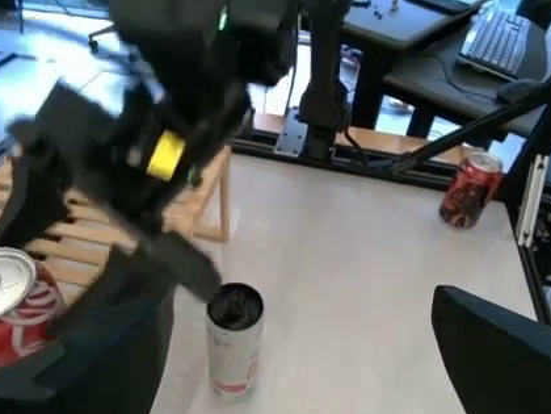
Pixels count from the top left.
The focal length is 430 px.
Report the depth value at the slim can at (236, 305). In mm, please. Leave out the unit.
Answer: 401
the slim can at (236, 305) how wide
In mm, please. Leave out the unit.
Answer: 50
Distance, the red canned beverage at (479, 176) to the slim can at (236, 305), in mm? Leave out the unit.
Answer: 461
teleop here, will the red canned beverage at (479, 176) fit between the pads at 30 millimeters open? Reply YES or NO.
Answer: NO
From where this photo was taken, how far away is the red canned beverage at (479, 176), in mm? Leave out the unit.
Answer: 648
